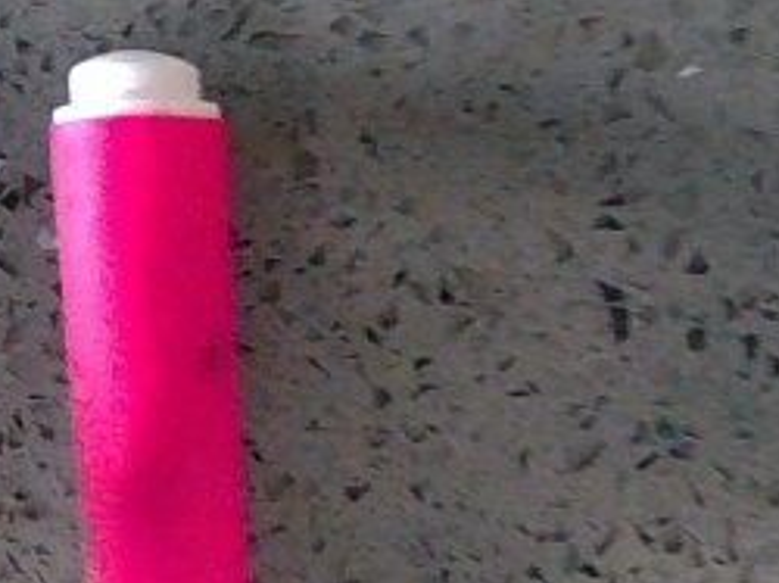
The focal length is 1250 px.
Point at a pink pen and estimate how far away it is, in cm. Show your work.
Position in the image: (138, 138)
Edges: (89, 577), (245, 569)
Apparent size = sqrt((245 - 89)^2 + (577 - 569)^2) = 156 px
Physical size: about 1.4 cm
Depth = focal length * physical size / apparent size = 1250 * 1.4 / 156 = 11.2 cm
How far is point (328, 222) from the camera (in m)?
0.121
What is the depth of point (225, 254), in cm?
11.3
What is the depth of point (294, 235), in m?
0.121
